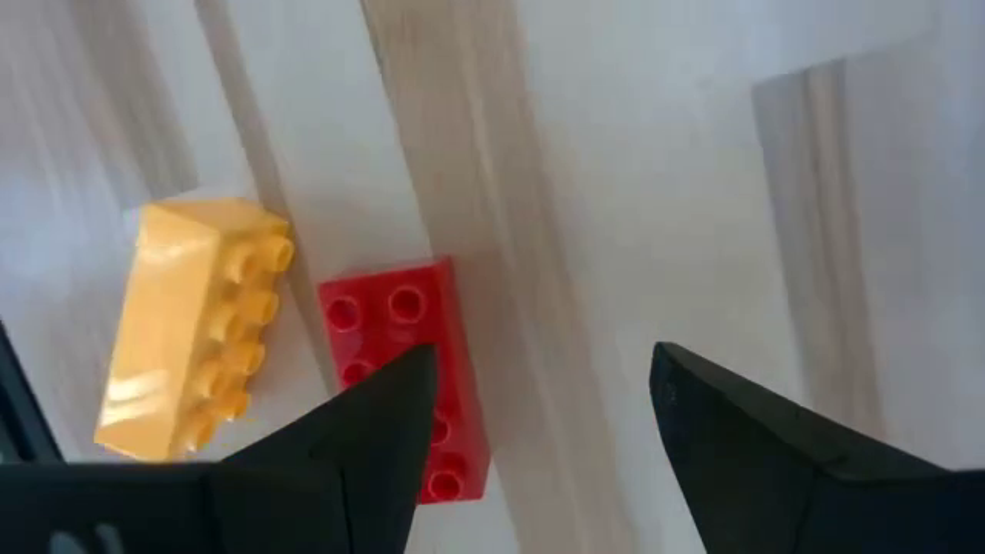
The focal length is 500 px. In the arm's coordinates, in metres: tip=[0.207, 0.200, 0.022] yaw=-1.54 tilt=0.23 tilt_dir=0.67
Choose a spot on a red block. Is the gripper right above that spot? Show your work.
Red block: at (376, 328)
Going straight down, the gripper lands at: (553, 329)
Gap right in the picture: about -0.043 m
Gap up in the picture: about 0.004 m
Picture right, in the arm's axes = (cos(yaw), sin(yaw)) = (cos(-1.54), sin(-1.54)) = (0.031, -1.000)
Picture up, in the arm's axes = (-sin(yaw), cos(yaw)) = (1.000, 0.031)
Move = gap right * picture right + gap up * picture up = -0.043 * (0.031, -1.000) + 0.004 * (1.000, 0.031) = (0.003, 0.043) m
Goal = tip + move = (0.207, 0.200) + (0.003, 0.043) = (0.210, 0.243) m
Distance to move = sqrt(0.003^2 + 0.043^2) = 0.043 m
Lined up (within 0.02 m)? 0.043 >= 0.02, so no
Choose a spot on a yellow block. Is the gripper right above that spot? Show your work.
Yellow block: at (194, 328)
Going straight down, the gripper lands at: (553, 329)
Gap right in the picture: about -0.081 m
Gap up in the picture: about 0.007 m
Picture right, in the arm's axes = (cos(yaw), sin(yaw)) = (cos(-1.54), sin(-1.54)) = (0.031, -1.000)
Picture up, in the arm's axes = (-sin(yaw), cos(yaw)) = (1.000, 0.031)
Move = gap right * picture right + gap up * picture up = -0.081 * (0.031, -1.000) + 0.007 * (1.000, 0.031) = (0.004, 0.081) m
Goal = tip + move = (0.207, 0.200) + (0.004, 0.081) = (0.211, 0.281) m
Distance to move = sqrt(0.004^2 + 0.081^2) = 0.081 m
Lined up (within 0.02 m)? 0.081 >= 0.02, so no
